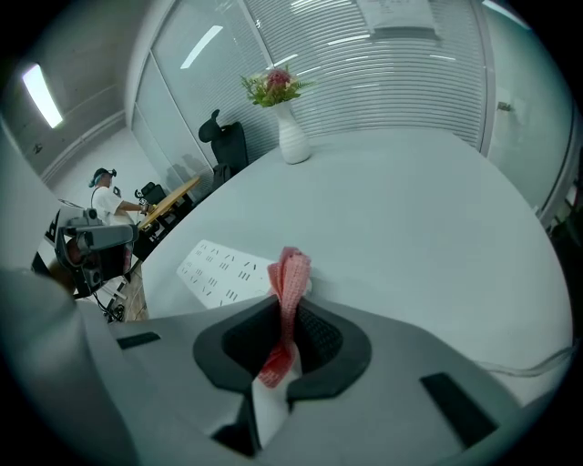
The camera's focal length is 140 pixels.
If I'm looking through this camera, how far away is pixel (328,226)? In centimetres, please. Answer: 20.3 cm.
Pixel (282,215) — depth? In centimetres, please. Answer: 26.2 cm.
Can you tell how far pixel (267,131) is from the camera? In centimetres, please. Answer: 86.0 cm.
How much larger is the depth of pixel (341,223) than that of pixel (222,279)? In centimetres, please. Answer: 3.9 cm.
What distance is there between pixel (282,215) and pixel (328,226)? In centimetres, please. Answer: 9.5 cm.
